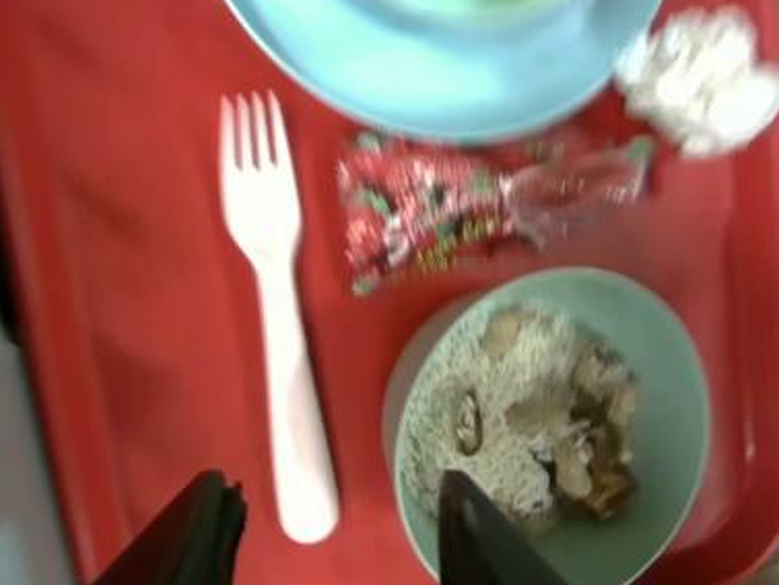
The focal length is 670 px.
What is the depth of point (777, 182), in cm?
27.9
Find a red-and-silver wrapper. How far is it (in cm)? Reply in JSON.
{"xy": [493, 204], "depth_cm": 25.0}
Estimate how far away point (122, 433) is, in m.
0.227
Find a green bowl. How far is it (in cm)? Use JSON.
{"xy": [668, 390], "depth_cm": 24.4}
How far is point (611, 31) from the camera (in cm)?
25.3
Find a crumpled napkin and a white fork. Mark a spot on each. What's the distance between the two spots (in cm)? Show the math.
Crumpled napkin: at (703, 77), depth ≈ 23.4 cm
White fork: at (279, 310), depth ≈ 23.4 cm
Difference across the image ≈ 17.0 cm
Depth difference = 23.4 - 23.4 = 0.0 cm
Distance = √(difference across the image² + depth difference²) = √(17.0² + 0.0²) = 17.0 cm
